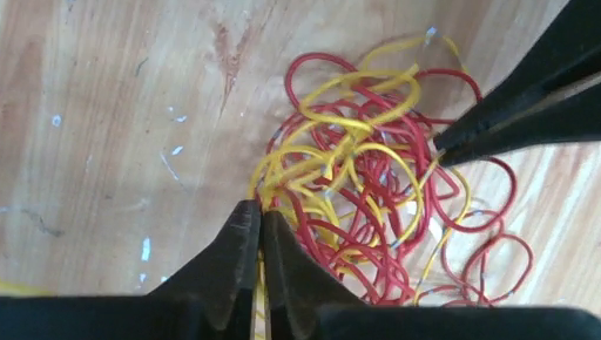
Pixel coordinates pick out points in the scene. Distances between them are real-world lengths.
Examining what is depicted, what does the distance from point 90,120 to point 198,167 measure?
3.9cm

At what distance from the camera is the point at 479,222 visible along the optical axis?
0.675 feet

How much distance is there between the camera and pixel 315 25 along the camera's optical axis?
170mm

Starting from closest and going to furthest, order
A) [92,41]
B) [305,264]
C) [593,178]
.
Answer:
[305,264] → [92,41] → [593,178]

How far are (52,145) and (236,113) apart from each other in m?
0.062

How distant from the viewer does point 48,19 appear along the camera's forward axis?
15.1cm

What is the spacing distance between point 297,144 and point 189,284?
0.097 meters

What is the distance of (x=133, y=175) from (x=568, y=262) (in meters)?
0.181

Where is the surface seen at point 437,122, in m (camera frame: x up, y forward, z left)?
(0.017, 0.188, -0.049)

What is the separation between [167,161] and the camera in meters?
0.171

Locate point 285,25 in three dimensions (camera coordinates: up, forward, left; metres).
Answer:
(0.048, 0.168, 0.005)

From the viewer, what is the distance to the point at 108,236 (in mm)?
174

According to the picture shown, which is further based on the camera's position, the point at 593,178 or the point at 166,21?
the point at 593,178

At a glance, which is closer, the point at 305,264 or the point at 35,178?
the point at 305,264

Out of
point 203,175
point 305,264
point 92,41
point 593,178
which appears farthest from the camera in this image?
point 593,178

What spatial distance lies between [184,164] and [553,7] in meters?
0.144

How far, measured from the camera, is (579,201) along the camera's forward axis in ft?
0.701

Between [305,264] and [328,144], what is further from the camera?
[328,144]

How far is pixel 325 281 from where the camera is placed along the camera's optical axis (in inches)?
3.64

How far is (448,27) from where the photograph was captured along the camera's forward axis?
0.181 metres

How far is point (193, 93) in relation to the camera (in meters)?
0.167

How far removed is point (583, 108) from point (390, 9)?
7.7 centimetres

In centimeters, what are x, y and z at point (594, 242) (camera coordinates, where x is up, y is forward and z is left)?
(-3.0, 22.1, -12.3)
